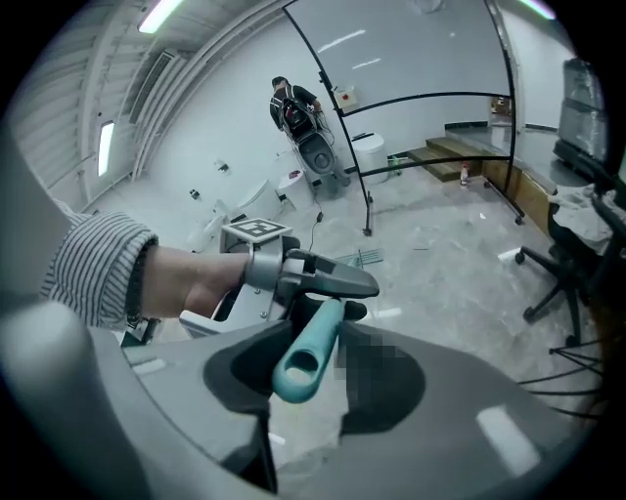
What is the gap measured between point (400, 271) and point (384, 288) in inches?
5.78

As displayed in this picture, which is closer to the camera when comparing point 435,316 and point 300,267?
point 300,267

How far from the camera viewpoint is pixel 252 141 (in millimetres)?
1929

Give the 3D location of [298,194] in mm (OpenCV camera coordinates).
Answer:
(-196, -689, 1804)

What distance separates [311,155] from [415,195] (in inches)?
46.62

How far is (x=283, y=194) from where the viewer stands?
2.522m

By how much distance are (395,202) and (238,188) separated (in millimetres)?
2657

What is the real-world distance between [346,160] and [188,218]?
395.4cm

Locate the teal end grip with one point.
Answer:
(316,345)

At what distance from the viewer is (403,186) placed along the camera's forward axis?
4.510 ft

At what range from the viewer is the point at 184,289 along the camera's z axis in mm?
94

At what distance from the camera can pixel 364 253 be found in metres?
1.038

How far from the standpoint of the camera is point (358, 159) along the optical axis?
1.474m

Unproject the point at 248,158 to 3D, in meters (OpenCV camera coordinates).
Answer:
(-1.093, -1.515, 2.127)

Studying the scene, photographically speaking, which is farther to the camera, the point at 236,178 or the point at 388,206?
the point at 236,178

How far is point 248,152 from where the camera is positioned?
6.767ft

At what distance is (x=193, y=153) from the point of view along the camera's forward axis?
2.057 meters

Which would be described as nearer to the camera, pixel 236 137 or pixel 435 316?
pixel 435 316
